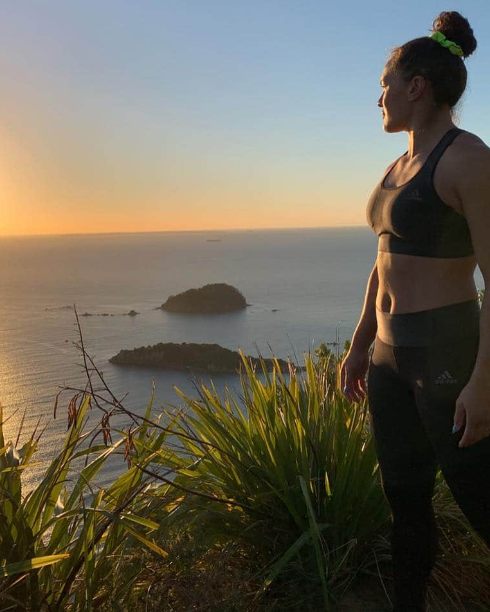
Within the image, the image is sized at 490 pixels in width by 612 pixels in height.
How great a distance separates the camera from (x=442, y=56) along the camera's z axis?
5.96 ft

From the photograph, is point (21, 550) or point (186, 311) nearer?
point (21, 550)

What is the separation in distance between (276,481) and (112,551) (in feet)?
2.20

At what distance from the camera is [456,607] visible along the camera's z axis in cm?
237

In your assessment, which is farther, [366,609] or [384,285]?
[366,609]

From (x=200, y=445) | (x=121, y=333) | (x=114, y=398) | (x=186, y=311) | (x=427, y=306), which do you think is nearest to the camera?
(x=427, y=306)

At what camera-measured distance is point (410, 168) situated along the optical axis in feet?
6.11

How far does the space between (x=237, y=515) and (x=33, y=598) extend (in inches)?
32.4

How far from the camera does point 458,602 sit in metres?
2.38

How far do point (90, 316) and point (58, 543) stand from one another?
102 ft

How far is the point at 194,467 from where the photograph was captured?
268 centimetres

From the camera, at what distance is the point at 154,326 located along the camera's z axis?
95.2 ft

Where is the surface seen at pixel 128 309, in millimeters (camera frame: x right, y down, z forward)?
(-6300, 182, 36523)

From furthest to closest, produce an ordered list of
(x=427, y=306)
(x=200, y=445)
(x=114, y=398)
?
(x=200, y=445) → (x=114, y=398) → (x=427, y=306)

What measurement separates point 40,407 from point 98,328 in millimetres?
15488

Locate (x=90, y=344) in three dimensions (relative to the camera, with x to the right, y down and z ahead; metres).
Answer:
(-5.40, 1.36, 23.67)

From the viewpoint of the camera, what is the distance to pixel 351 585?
8.12 ft

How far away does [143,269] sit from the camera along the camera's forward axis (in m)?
74.3

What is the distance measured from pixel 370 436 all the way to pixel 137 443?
2.98ft

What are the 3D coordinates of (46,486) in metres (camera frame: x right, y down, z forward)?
(-0.56, 0.51, 1.94)

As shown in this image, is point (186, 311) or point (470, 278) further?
point (186, 311)

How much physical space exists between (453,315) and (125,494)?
3.62 ft

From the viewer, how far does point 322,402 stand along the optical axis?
8.98 ft
